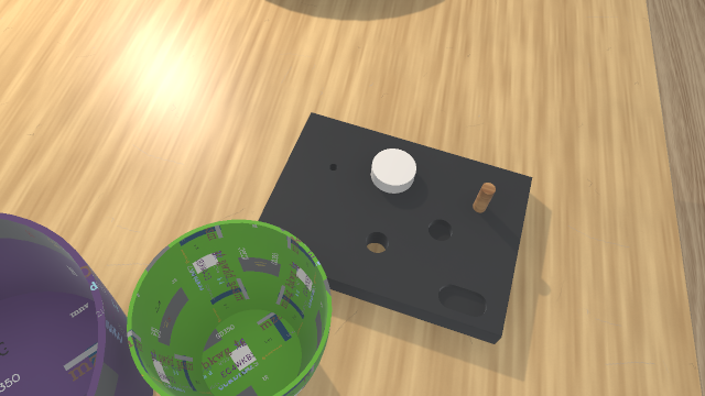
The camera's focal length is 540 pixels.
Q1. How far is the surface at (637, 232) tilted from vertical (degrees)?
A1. 90

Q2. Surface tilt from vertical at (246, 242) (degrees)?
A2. 5

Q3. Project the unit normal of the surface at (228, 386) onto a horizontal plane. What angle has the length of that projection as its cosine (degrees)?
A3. 90

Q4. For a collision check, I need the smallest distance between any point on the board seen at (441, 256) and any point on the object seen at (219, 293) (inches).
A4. 0.7

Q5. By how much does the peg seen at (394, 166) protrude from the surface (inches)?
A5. 0.3

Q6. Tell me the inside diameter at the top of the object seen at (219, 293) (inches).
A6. 2.9

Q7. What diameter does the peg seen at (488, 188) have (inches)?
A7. 0.3

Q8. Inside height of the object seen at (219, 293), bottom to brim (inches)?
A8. 2.8

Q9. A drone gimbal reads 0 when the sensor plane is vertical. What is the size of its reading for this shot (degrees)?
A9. 59

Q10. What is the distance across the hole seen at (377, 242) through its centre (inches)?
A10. 0.5

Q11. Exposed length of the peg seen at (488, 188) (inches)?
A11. 0.8

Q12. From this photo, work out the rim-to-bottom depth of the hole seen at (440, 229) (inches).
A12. 0.2

